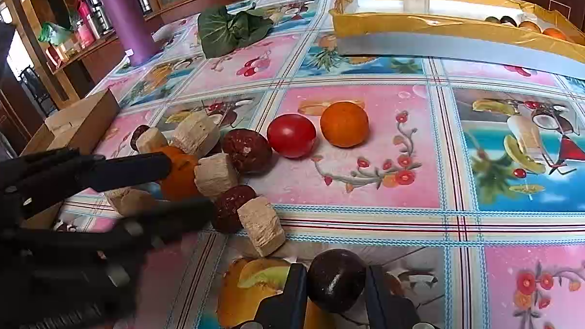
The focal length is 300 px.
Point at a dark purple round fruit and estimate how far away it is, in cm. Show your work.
Position in the image: (337, 280)
Endpoints: (322, 310), (348, 250)
Size in the image = √((348 − 322)² + (310 − 250)²) = 65 px
Physical size ≈ 2.6 cm
Distance = focal length × physical size ÷ size in the image = 300 × 2.6 ÷ 65 = 12.0 cm
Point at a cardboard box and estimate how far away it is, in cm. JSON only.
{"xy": [81, 125], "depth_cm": 24.7}
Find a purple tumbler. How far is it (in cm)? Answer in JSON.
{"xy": [124, 11], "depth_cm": 36.5}
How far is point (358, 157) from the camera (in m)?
0.194
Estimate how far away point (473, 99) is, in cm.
21.7
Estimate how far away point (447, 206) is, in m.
0.161
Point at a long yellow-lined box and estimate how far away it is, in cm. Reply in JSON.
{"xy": [463, 47], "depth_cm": 24.5}
